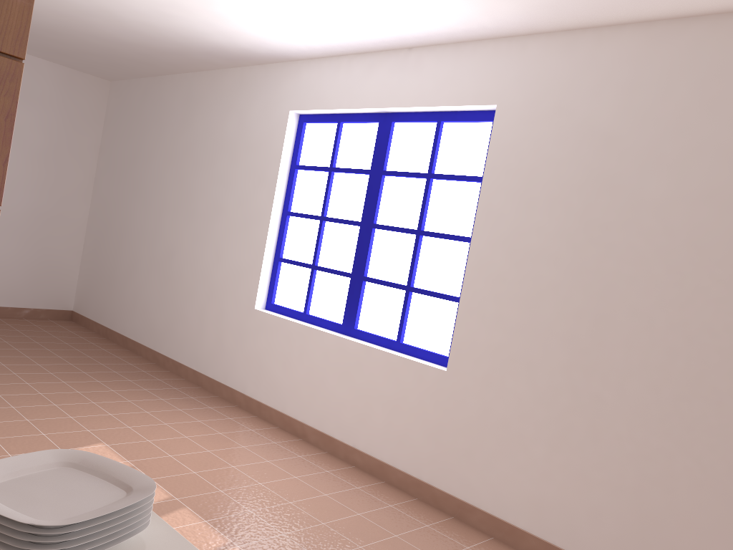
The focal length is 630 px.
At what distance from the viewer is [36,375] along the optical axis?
14.5 ft

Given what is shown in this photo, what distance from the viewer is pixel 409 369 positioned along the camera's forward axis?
356cm

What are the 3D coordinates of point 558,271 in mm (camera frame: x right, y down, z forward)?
(912, -15, 3013)

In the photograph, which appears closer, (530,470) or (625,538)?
(625,538)

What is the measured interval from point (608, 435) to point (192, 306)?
3.40 m

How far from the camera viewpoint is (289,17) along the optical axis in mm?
3637

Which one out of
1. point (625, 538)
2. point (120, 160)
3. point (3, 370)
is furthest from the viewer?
point (120, 160)

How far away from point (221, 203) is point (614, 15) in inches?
124

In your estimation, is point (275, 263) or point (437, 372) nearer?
point (437, 372)

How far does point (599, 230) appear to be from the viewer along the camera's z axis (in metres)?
2.90

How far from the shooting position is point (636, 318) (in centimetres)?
275

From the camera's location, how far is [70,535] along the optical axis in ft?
2.62

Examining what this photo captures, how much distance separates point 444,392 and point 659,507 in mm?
1152

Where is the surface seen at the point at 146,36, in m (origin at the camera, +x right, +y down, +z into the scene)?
(-1.59, -1.72, 4.58)

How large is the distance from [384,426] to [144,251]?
10.3 feet

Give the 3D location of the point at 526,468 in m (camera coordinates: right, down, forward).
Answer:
(0.76, 0.92, 3.03)

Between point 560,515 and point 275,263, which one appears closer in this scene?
point 560,515

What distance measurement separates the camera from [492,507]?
3.13 meters

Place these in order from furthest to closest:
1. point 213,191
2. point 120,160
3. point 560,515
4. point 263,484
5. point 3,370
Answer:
point 120,160 → point 213,191 → point 3,370 → point 263,484 → point 560,515

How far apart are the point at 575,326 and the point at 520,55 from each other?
142 cm

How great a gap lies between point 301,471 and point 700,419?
2.02 meters

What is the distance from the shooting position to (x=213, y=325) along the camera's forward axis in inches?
192

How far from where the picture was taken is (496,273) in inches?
128
